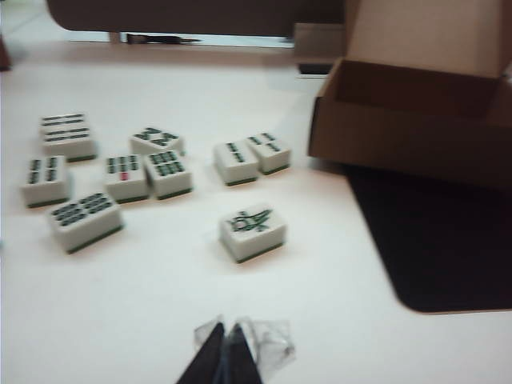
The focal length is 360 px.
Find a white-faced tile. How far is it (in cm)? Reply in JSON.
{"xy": [254, 230], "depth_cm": 26.6}
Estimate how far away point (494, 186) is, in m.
0.327
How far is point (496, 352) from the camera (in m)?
0.226
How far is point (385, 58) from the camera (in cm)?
46.8
